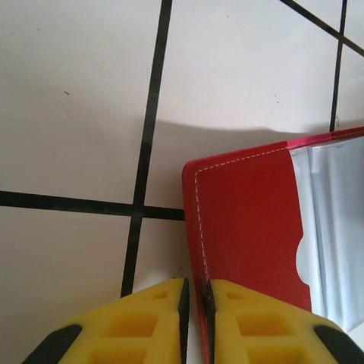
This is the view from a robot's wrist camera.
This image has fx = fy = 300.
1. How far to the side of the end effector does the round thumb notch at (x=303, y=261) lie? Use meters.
right by 0.045 meters
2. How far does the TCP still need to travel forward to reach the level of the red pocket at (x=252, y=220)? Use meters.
0.023 meters
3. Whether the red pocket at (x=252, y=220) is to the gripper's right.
yes
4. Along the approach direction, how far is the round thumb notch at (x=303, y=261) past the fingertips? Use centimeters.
3.2 centimeters
